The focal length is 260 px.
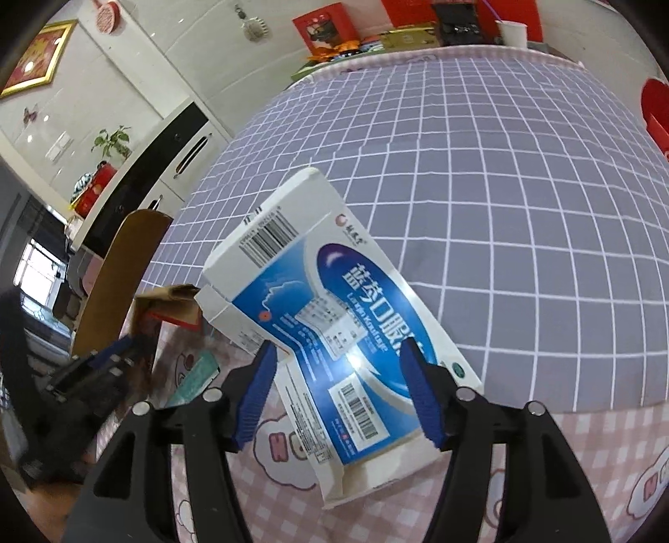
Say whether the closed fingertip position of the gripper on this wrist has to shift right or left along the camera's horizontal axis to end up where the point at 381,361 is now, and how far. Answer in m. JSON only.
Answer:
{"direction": "right", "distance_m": 0.025}

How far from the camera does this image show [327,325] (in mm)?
177

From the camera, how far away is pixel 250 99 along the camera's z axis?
3.070 feet

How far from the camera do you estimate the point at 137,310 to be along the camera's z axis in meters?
0.174

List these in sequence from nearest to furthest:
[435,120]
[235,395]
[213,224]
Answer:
[235,395] < [435,120] < [213,224]

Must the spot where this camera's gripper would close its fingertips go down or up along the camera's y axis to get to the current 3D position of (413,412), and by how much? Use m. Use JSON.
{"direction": "down", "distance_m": 0.037}

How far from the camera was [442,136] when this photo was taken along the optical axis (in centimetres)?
23.3

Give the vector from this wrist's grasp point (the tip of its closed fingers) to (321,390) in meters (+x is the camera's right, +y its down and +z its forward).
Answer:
(-0.012, 0.037, 0.029)

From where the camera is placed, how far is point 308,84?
0.485m

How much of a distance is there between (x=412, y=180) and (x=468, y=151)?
0.231 ft

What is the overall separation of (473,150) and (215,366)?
324mm

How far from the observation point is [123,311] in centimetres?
37.4

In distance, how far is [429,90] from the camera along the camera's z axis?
0.294m

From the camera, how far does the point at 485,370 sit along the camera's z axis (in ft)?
0.418

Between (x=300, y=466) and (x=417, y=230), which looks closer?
(x=300, y=466)

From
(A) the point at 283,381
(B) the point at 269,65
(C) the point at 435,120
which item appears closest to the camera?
(A) the point at 283,381

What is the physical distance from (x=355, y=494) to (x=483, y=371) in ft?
0.351

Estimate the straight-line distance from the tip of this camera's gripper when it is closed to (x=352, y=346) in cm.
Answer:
3.4

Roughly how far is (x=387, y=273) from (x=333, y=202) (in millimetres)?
60

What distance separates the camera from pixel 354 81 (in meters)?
0.407

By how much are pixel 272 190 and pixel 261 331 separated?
0.203 metres

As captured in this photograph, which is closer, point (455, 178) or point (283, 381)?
point (283, 381)

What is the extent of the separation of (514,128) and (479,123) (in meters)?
0.043

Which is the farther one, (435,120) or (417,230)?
(435,120)

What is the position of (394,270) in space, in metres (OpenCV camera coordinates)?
(0.038, -0.006, 0.171)

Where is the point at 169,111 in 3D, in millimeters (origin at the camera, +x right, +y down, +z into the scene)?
(-979, -975, 1013)

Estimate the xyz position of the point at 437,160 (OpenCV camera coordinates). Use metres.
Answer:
(0.097, -0.116, 0.218)
